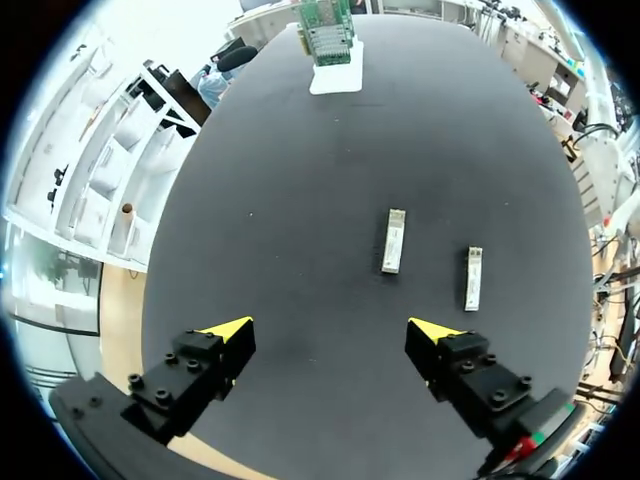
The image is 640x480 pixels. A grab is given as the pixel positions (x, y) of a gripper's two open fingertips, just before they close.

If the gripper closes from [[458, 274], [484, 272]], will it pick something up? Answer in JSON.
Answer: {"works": true}

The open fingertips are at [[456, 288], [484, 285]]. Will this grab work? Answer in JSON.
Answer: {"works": true}

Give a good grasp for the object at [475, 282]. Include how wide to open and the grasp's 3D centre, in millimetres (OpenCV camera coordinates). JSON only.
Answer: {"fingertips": [[455, 278], [487, 280]], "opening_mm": 36, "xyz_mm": [128, 32, 156]}

